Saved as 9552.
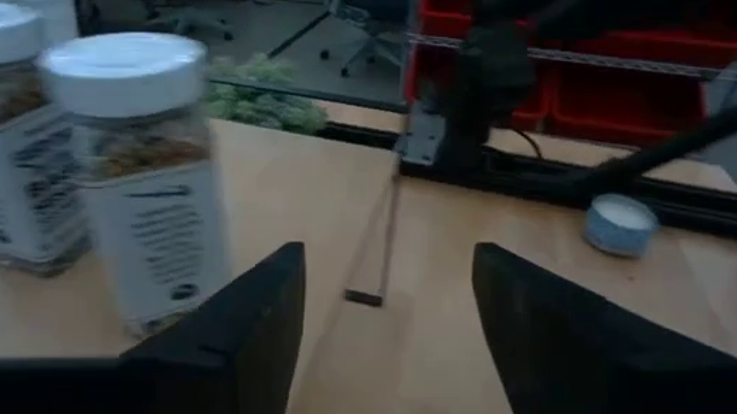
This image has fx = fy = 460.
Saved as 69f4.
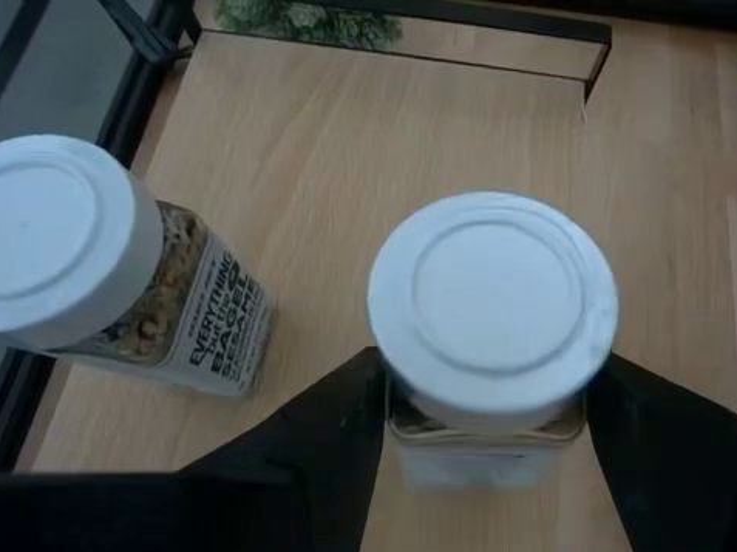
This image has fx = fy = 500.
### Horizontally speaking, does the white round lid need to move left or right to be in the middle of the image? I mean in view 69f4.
left

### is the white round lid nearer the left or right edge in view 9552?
left

